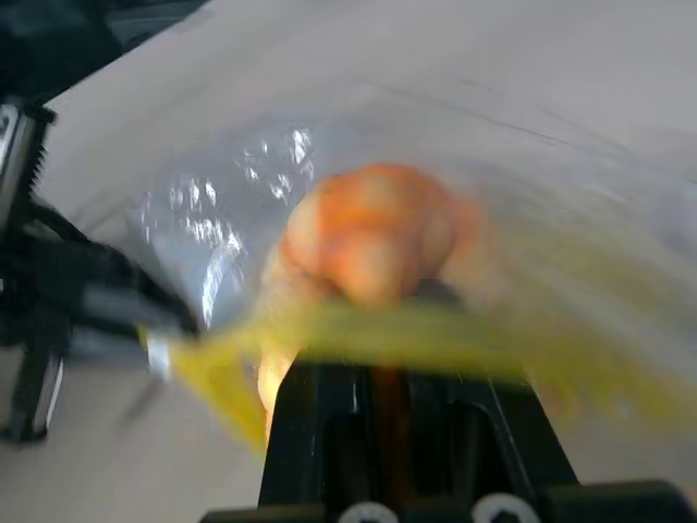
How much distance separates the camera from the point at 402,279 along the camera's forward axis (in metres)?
0.073

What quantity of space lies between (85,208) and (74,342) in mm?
197

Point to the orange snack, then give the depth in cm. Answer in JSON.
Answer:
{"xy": [370, 229], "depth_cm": 7.4}

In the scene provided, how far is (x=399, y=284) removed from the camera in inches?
2.84

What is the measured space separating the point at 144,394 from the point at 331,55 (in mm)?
295

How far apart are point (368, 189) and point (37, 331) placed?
0.133m

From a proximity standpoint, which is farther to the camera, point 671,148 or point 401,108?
point 401,108

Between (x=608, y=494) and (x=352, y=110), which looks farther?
(x=352, y=110)

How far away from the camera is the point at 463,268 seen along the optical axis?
0.084 m

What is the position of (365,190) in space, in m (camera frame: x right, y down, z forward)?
(0.004, -0.013, 0.080)

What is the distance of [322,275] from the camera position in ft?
0.248

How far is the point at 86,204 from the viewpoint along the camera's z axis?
0.316 metres

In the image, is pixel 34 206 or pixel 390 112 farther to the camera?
pixel 390 112

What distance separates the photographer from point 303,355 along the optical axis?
69mm

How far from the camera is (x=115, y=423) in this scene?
0.187 m

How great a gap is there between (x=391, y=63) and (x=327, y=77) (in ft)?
0.165

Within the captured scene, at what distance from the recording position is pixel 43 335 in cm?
14.6

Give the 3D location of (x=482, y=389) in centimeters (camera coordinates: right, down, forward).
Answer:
(2.0, 1.9, 6.2)
